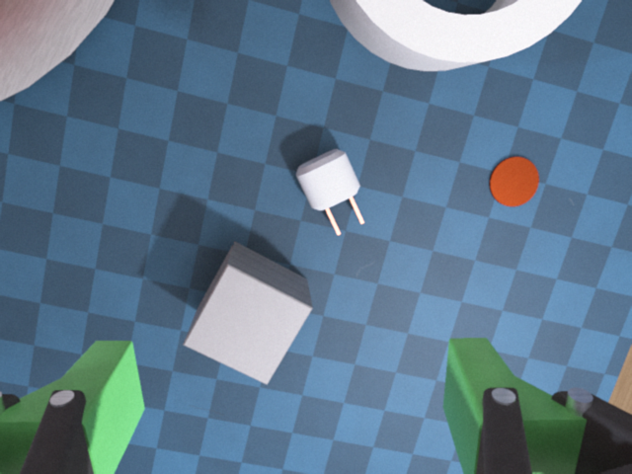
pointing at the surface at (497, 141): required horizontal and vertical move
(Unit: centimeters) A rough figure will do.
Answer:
10 centimetres to the right, 3 centimetres up
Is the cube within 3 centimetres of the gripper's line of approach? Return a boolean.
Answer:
false
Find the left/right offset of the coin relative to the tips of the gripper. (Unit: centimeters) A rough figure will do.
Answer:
11 centimetres to the right
